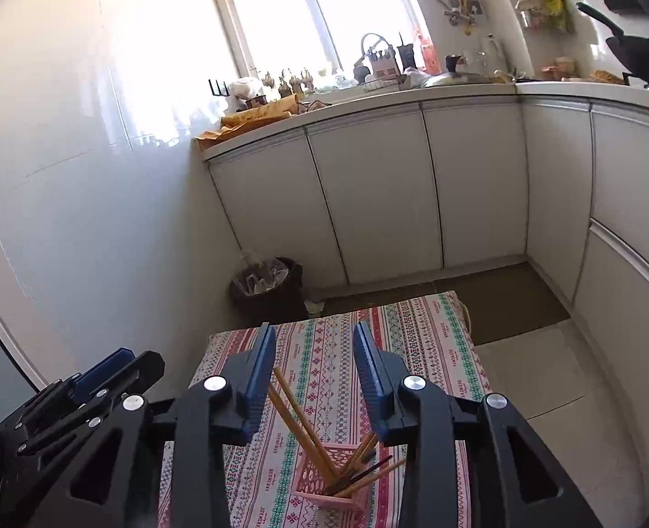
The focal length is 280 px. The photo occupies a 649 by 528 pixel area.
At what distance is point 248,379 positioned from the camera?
0.083 meters

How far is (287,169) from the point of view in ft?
3.102

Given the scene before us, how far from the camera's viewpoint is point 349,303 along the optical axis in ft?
3.860

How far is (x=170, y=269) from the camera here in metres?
0.705

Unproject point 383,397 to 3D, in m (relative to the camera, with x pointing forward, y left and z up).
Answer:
(0.076, -0.018, -0.040)

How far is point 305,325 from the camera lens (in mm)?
653

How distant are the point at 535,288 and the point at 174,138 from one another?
1475mm

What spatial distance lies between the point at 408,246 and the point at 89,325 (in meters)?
1.049

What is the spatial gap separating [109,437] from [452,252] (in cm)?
115.5

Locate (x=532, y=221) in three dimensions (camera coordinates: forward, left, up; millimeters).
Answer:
(883, -839, 167)

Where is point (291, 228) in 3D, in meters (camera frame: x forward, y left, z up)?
(1.063, 0.128, 0.135)

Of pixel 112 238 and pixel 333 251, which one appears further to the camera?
pixel 333 251

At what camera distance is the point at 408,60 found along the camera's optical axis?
1093 millimetres

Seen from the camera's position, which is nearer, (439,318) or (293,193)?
(439,318)

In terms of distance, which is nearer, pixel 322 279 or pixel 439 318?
pixel 439 318

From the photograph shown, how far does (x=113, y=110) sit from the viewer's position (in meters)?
0.500

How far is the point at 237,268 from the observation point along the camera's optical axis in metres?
1.088

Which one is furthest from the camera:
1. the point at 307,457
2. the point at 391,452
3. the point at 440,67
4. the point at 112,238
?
the point at 440,67

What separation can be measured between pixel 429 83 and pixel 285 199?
2.463ft

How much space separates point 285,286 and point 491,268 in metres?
0.875

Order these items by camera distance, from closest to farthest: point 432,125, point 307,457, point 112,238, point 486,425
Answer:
point 486,425 → point 307,457 → point 112,238 → point 432,125

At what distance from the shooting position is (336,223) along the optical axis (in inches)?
40.71

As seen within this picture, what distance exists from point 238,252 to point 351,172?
55.5 centimetres
